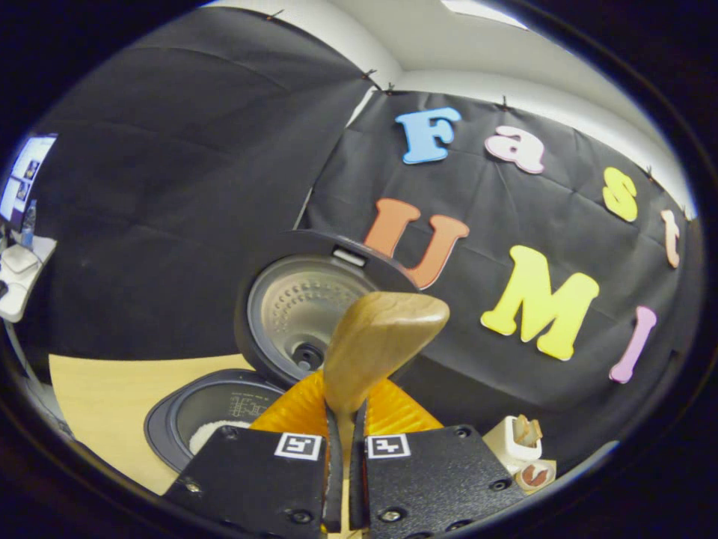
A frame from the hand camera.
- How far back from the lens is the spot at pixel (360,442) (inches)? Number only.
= 2.7
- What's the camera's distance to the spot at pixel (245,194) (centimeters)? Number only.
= 77.7
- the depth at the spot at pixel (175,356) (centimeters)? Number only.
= 70.2
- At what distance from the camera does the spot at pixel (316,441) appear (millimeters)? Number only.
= 62
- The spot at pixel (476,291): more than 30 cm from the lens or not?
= yep
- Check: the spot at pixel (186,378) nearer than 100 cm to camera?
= yep
